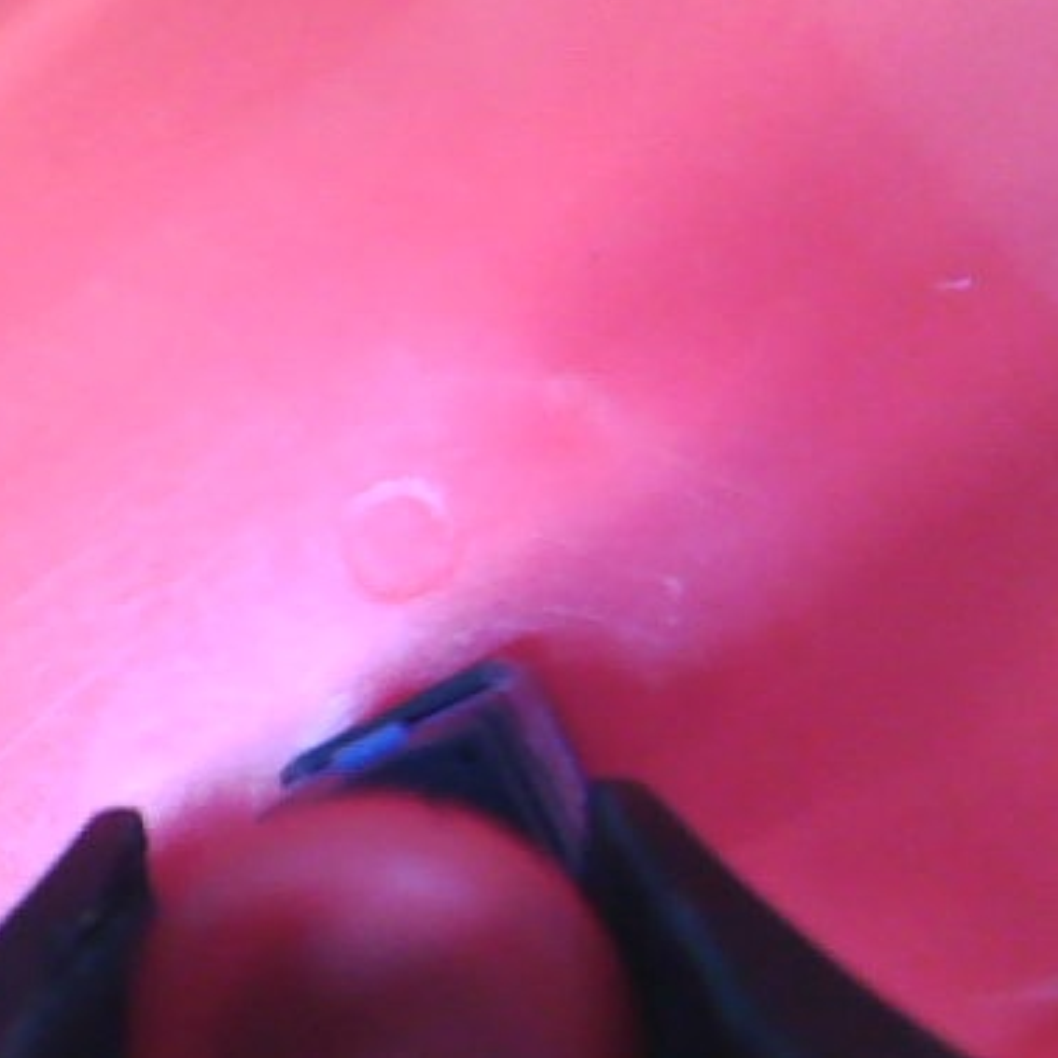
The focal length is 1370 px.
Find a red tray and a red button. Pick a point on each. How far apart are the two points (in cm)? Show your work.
Red tray: pixel (29, 393), depth: about 19.4 cm
Red button: pixel (382, 1009), depth: about 8.9 cm
Gap across the image: about 6.9 cm
Depth gap = 19.4 - 8.9 = 10.5 cm
Straight-line distance = sqrt(gap across the image^2 + depth gap^2) = sqrt(6.9^2 + 10.5^2) = 12.6 cm
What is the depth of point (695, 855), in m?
0.096
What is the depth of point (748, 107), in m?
0.173
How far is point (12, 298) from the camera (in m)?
0.196
